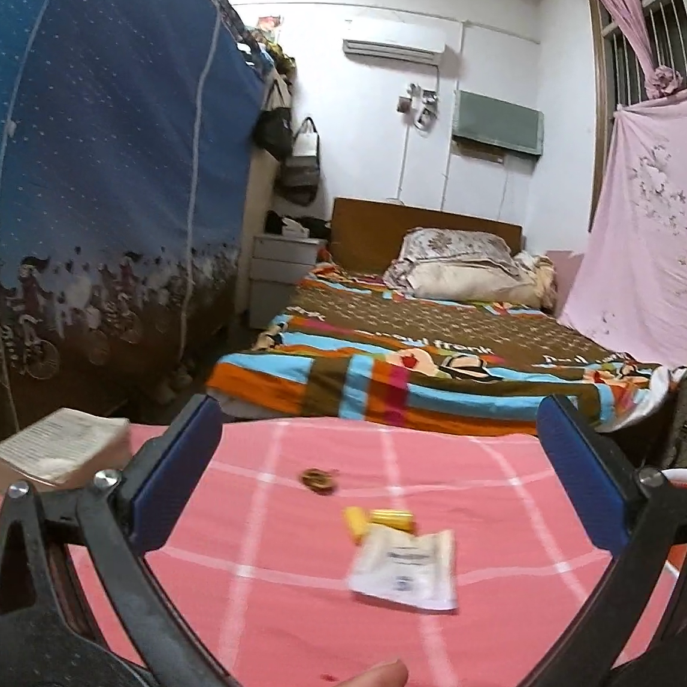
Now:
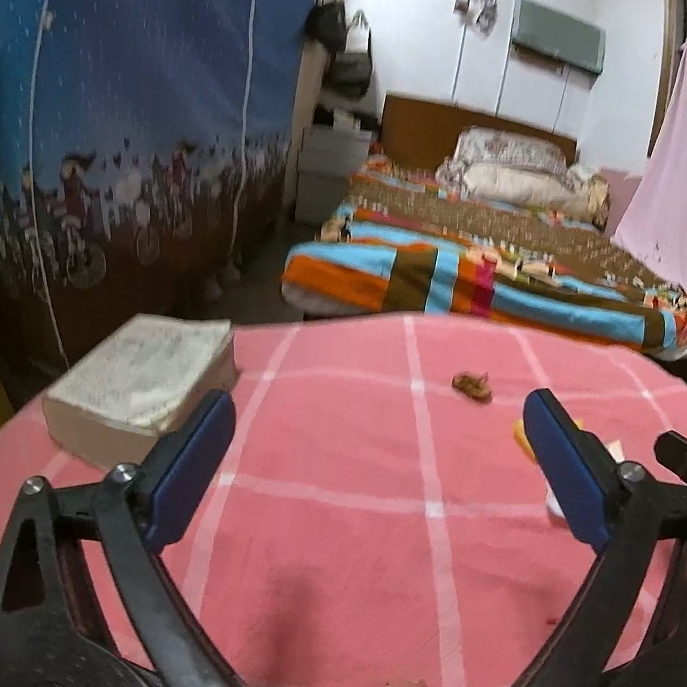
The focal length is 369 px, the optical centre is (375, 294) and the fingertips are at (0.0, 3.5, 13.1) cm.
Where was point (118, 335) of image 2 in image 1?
[45, 419]
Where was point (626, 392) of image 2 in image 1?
[489, 480]
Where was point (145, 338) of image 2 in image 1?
[64, 424]
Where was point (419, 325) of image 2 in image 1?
[291, 427]
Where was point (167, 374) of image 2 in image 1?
[73, 450]
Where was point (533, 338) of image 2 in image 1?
[401, 435]
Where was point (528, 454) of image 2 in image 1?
[352, 538]
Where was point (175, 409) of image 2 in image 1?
[71, 473]
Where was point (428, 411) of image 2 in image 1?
[268, 499]
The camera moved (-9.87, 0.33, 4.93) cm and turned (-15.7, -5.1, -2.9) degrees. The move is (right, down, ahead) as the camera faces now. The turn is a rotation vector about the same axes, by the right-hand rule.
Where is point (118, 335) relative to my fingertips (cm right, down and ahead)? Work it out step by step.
Same point in image 1: (45, 419)
Lens distortion: too large to triangulate
Depth by eye: about 22.1 cm
Right of the camera: about -18.8 cm
Down from the camera: about 2.9 cm
Offset = (right, down, depth) - fingertips = (-18.8, 2.9, 22.1) - (0.0, 3.5, 13.1) = (-18.8, -0.6, 9.0) cm
Between the fingers? no
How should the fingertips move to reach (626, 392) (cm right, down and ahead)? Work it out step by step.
Same point in image 1: (489, 480)
Lens distortion: too large to triangulate
Depth by eye: about 25.9 cm
Right of the camera: about 21.9 cm
Down from the camera: about 8.5 cm
Offset = (right, down, depth) - fingertips = (21.9, 8.5, 25.9) - (0.0, 3.5, 13.1) = (21.9, 5.0, 12.8) cm
Between the fingers? no
